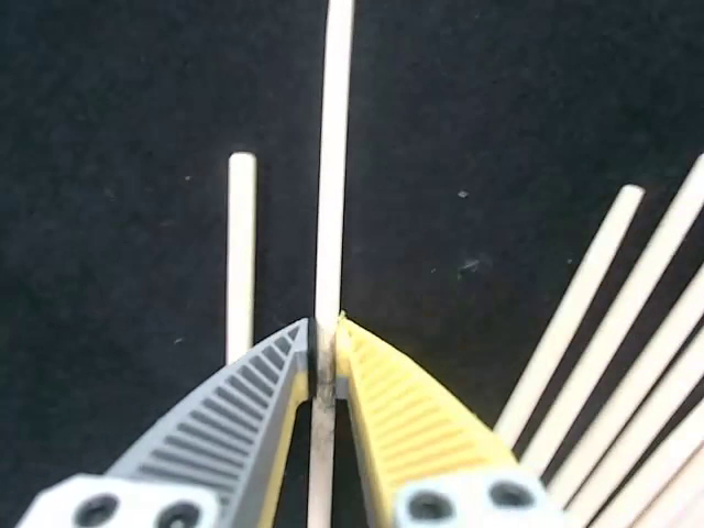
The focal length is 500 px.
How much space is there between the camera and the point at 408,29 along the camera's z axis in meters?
0.124

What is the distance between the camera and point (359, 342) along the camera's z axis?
0.404ft

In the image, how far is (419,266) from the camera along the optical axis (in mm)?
138

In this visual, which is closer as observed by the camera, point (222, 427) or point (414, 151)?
point (222, 427)

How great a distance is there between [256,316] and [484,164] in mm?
75

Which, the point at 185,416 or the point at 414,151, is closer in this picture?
the point at 185,416

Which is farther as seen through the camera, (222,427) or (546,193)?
(546,193)

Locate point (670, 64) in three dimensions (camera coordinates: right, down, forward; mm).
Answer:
(82, -48, 123)

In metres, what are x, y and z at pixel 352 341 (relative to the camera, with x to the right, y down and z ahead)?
(0.003, 0.021, 0.124)

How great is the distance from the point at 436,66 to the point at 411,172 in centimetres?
2.7

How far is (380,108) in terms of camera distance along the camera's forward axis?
129mm

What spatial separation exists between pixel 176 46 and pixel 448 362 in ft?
0.368

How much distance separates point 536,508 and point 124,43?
0.134m

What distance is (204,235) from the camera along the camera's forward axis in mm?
139

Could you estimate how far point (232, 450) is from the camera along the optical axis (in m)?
0.088

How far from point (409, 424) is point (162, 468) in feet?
0.145

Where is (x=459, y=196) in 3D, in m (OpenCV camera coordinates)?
(0.032, -0.016, 0.133)

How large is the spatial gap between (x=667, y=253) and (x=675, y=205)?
0.013 meters

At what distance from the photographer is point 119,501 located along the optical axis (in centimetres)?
7.2

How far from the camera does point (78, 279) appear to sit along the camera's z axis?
0.141m

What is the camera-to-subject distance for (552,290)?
13.8cm
